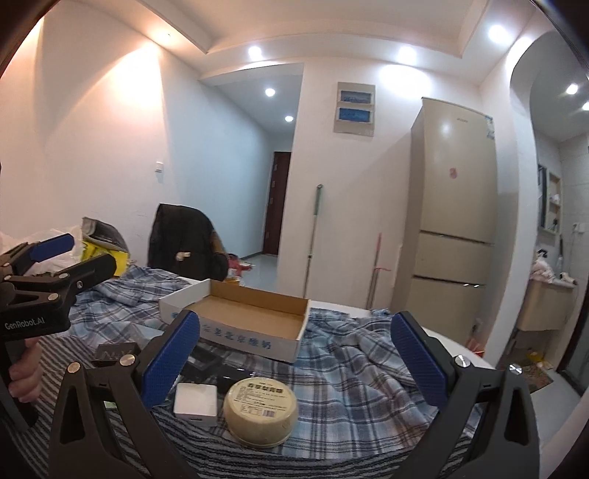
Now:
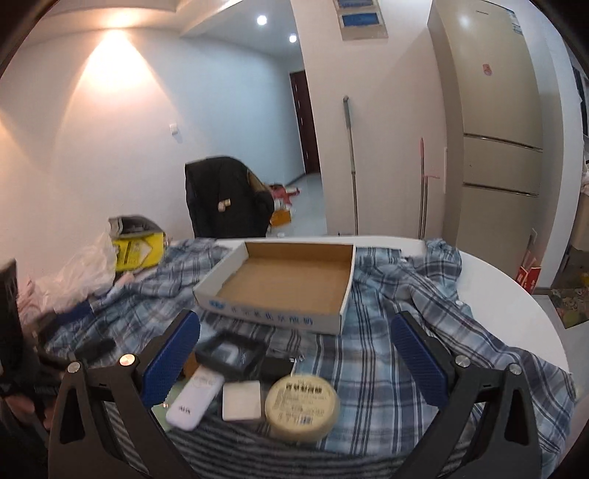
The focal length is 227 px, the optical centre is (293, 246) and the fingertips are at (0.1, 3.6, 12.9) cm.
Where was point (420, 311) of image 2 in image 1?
[367, 353]
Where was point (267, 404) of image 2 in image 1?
[228, 398]
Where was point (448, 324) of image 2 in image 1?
[393, 362]
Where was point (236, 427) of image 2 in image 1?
[187, 424]
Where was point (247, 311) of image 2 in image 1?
[209, 328]
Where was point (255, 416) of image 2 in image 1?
[210, 414]
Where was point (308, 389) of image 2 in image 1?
[269, 389]
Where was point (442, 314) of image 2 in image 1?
[386, 355]
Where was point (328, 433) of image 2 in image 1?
[285, 439]
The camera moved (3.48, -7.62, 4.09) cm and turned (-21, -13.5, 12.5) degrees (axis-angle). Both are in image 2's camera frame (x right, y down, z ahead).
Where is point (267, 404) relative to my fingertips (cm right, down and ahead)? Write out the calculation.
Match in image 1: (228, 398)
Lens distortion: large, but it mostly cancels out here
Without the rotation = (228, 398) rotated by (21, 13.5, -12.5) degrees = (309, 299)
Parallax in y = 299 - 404 = -105 px
Pixels from centre = 299 - 246 = 53 px
Depth = (focal length * move down - pixels from centre * move ahead) / parallax = (227 * (-7.62) - 53 * 4.09) / (-105) = (-1729.74 - 216.77) / (-105) = -1946.51 / (-105) = 18.5 cm
Right of the camera ~ -2.6 cm
Down from the camera ~ 15.8 cm
Offset = (right, down, depth) - fingertips = (-2.6, 15.8, 18.5) - (0.1, 3.6, 12.9) = (-2.7, 12.2, 5.6) cm
Between the fingers? no
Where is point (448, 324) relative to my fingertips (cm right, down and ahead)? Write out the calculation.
Match in image 1: (393, 362)
Lens distortion: large, but it mostly cancels out here
Without the rotation = (393, 362) rotated by (21, 13.5, -12.5) degrees = (467, 249)
Parallax in y = 249 - 324 = -75 px
Pixels from centre = 249 - 246 = 3 px
Depth = (focal length * move down - pixels from centre * move ahead) / parallax = (227 * (-7.62) - 3 * 4.09) / (-75) = (-1729.74 - 12.27) / (-75) = -1742.01 / (-75) = 23.2 cm
Right of the camera ~ 20.3 cm
Down from the camera ~ 10.3 cm
Offset = (right, down, depth) - fingertips = (20.3, 10.3, 23.2) - (0.1, 3.6, 12.9) = (20.2, 6.7, 10.3) cm
Between the fingers? no
